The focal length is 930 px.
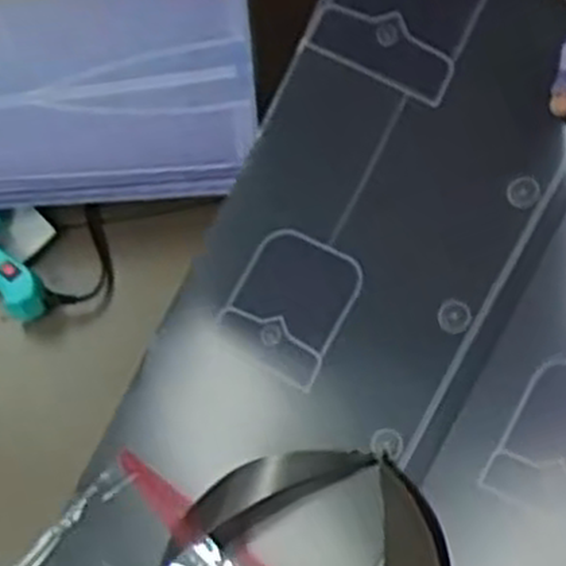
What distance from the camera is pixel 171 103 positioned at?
72.2 cm

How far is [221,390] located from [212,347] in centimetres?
2.4

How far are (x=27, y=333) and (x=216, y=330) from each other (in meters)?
0.21

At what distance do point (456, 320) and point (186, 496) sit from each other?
16.4 centimetres

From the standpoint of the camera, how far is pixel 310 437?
45.4 centimetres

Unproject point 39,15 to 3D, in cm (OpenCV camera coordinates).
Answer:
(-18.8, -20.8, 80.8)

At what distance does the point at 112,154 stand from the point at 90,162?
1.6cm

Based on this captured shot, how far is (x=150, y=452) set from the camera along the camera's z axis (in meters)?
0.49

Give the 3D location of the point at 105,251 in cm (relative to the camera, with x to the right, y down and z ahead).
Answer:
(-12.2, -2.0, 68.5)

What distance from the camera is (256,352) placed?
18.81 inches

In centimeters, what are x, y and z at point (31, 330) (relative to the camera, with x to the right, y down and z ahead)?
(-16.5, 3.4, 65.0)

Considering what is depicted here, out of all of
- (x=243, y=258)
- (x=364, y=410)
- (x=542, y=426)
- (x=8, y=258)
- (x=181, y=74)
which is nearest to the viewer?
(x=542, y=426)

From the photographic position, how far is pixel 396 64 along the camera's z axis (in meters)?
0.48

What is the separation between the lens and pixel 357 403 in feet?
1.48

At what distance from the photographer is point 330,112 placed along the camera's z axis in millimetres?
491

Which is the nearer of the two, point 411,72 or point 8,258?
point 411,72

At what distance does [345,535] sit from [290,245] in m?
0.15

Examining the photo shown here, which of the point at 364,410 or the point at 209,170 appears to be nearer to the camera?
the point at 364,410

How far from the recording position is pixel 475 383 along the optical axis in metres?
0.43

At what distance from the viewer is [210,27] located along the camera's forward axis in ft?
2.52

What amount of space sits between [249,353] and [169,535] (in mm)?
101

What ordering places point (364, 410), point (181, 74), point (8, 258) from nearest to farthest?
point (364, 410) < point (8, 258) < point (181, 74)

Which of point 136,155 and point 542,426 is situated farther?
point 136,155
